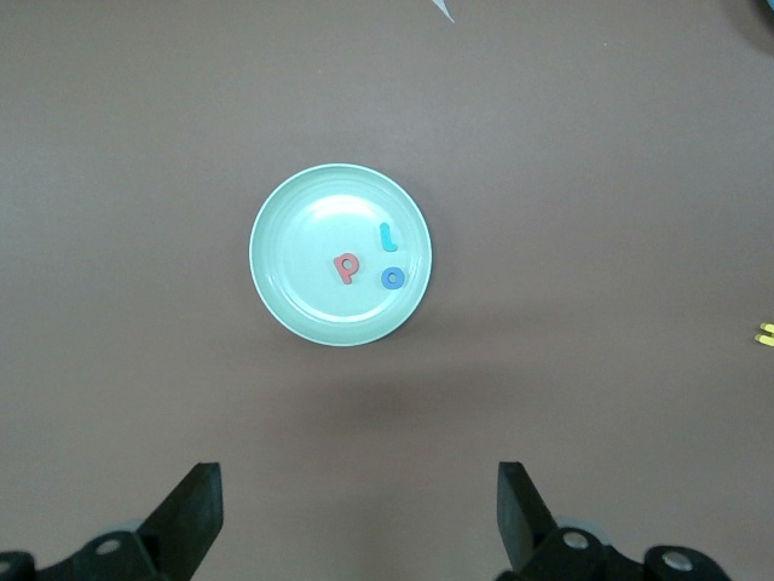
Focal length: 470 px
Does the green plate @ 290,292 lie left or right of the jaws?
Left
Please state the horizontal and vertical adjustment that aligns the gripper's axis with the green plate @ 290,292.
Left: 10.3cm / up: 3.4cm
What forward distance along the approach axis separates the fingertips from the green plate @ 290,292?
Roughly 36.8cm
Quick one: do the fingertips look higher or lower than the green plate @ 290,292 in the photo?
Lower
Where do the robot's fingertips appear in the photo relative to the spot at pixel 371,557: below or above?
Above
